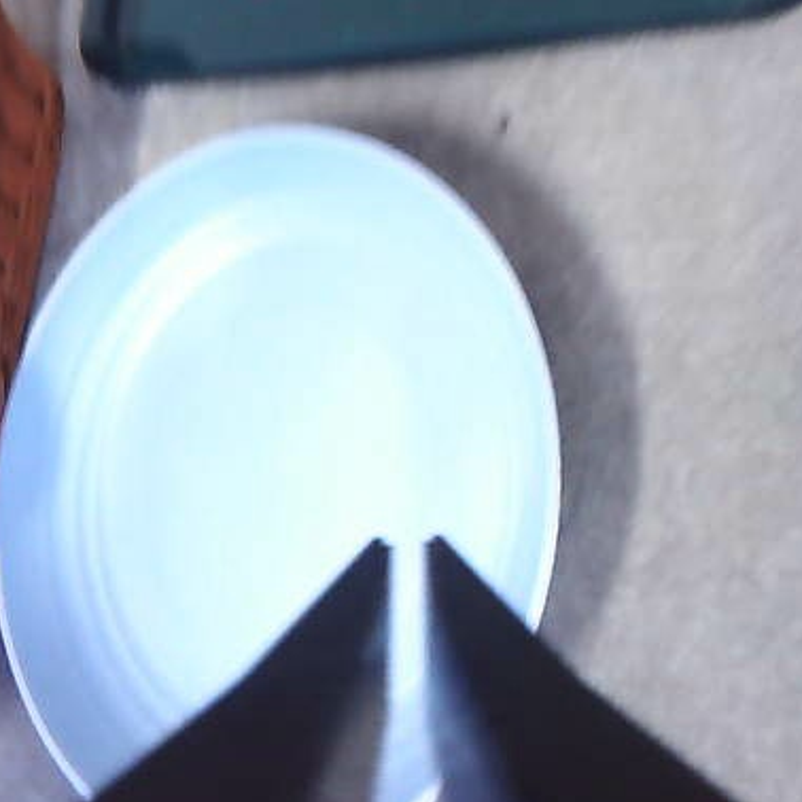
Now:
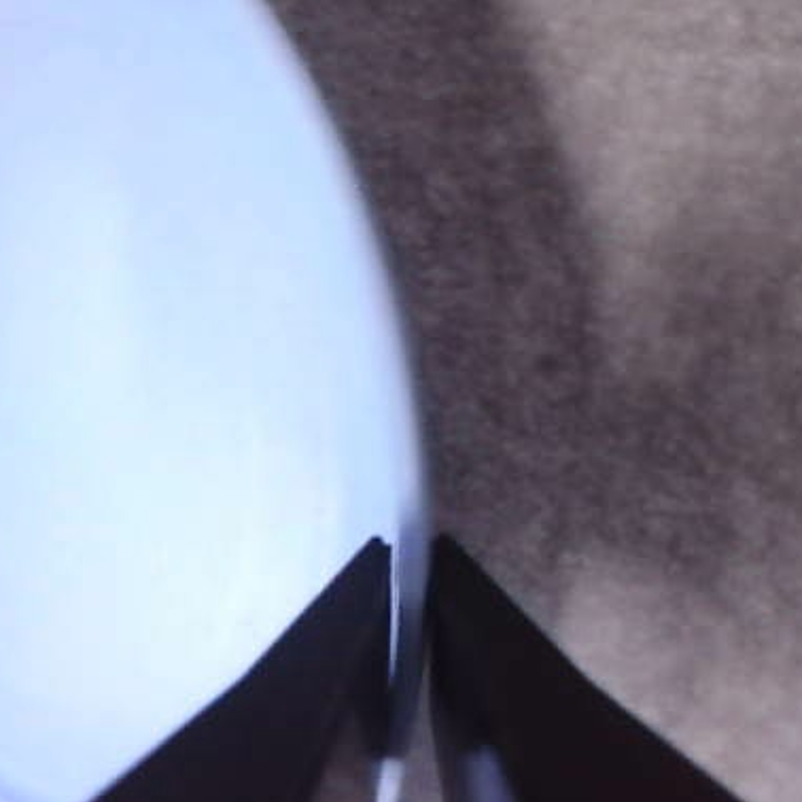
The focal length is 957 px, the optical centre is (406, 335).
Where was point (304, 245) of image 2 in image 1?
[435, 348]
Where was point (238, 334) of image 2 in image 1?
[396, 400]
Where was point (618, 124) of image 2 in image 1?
[599, 277]
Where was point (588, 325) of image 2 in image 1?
[589, 379]
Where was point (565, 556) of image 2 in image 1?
[582, 508]
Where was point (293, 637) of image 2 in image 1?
on the gripper
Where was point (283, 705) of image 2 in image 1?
on the gripper
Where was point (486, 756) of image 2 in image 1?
on the gripper
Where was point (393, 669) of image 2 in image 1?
on the gripper
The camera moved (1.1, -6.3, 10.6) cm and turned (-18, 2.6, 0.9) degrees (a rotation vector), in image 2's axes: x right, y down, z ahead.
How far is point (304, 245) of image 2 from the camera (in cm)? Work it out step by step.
In image 1: (435, 348)
Lens distortion: small
With the camera's turn undone = (435, 348) rotated by (18, -2.6, -0.9) degrees = (389, 38)
Parallax in y = 38 - 245 = -207 px
Pixels from centre = 38 - 335 = -297 px
Depth = (focal length × move down - pixels from centre × move ahead) / parallax = (957 × (-6.3) - (-297) × 10.6) / (-207) = (-6029.1 - (-3148.2)) / (-207) = -2880.9 / (-207) = 13.9 cm
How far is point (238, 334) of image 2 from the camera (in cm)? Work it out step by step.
In image 1: (396, 400)
Lens distortion: small
With the camera's turn undone = (396, 400) rotated by (18, -2.6, -0.9) degrees = (350, 95)
Parallax in y = 95 - 334 = -239 px
Pixels from centre = 95 - 335 = -240 px
Depth = (focal length × move down - pixels from centre × move ahead) / parallax = (957 × (-6.3) - (-240) × 10.6) / (-239) = (-6029.1 - (-2544)) / (-239) = -3485.1 / (-239) = 14.6 cm
